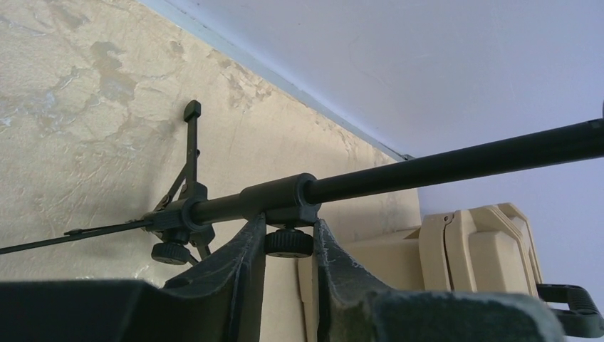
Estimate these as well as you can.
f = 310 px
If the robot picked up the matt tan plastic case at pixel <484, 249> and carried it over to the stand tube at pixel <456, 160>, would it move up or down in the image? up
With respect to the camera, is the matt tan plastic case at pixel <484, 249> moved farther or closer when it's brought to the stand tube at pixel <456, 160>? closer
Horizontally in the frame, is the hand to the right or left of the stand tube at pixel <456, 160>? left
